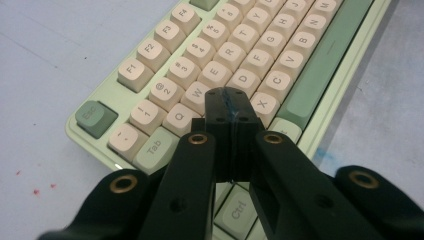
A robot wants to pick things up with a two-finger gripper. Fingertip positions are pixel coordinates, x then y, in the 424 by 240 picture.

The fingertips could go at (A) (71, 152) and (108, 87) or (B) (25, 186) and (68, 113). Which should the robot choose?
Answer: A

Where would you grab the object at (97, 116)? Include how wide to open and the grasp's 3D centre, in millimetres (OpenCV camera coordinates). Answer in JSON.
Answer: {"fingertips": [[73, 145], [117, 94]], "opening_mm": 40, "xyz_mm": [-72, -1, 135]}

